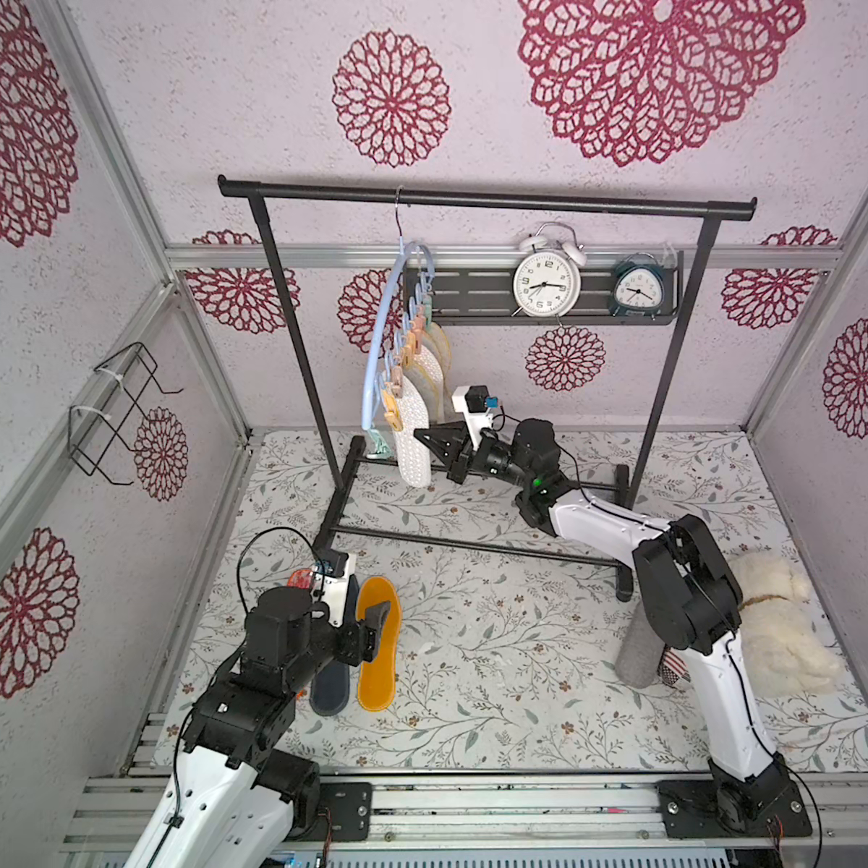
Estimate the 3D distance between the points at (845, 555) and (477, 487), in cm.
69.6
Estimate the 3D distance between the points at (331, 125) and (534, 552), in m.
0.775
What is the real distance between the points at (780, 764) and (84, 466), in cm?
97.3
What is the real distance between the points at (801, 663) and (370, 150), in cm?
99.7
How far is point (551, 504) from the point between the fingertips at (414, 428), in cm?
24.9
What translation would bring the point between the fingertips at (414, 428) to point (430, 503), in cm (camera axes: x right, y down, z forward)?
0.4, 12.9, 26.3
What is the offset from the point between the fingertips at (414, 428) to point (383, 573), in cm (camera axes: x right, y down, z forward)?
-7.5, 25.6, 16.5
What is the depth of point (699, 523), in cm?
61.2
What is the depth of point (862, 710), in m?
0.851
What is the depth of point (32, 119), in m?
0.681
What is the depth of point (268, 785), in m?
0.644
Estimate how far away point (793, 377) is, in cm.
113.2
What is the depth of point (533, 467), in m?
0.767
